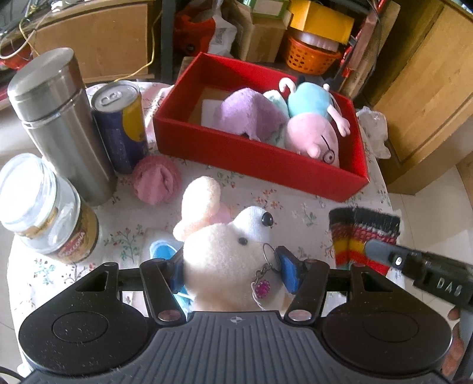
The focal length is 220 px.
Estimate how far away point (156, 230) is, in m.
0.245
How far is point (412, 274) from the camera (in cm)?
11.8
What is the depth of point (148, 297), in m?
0.067
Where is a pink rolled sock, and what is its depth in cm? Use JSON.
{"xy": [157, 180], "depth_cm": 22.4}
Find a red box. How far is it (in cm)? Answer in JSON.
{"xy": [251, 156], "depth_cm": 26.2}
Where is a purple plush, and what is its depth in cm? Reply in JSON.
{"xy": [251, 114], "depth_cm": 25.3}
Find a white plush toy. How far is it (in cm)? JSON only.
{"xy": [228, 254], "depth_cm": 11.1}
